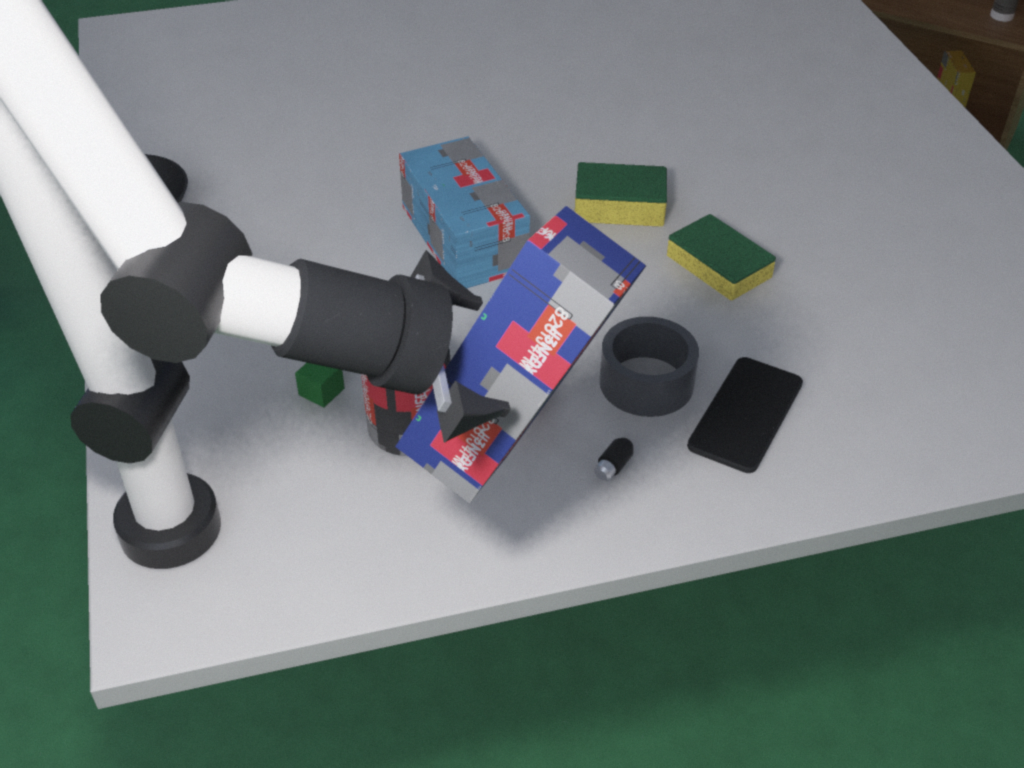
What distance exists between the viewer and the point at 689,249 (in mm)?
1362

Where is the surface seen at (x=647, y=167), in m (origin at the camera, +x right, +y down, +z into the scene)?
(0.161, -0.257, 1.458)

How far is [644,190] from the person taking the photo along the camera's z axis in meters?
1.43

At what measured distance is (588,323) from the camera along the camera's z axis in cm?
80.1

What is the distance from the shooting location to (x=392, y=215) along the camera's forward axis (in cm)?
145.5

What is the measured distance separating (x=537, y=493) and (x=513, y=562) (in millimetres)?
83

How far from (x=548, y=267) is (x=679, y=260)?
0.62 meters

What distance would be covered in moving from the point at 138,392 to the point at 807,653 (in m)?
1.18

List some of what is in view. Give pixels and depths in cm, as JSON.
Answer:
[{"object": "plug", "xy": [614, 458], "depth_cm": 114.9}, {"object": "box", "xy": [524, 345], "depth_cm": 82.8}]

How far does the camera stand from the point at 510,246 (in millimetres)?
1345

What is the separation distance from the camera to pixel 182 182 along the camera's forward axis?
1.45 m

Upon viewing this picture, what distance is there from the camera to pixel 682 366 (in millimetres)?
1202

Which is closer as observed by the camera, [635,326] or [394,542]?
[394,542]

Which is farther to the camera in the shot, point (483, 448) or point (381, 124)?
point (381, 124)

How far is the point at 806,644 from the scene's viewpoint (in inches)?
71.43

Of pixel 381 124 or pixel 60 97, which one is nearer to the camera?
pixel 60 97

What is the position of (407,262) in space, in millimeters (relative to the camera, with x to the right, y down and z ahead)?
(-119, -138, 1392)

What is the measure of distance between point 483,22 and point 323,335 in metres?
1.13
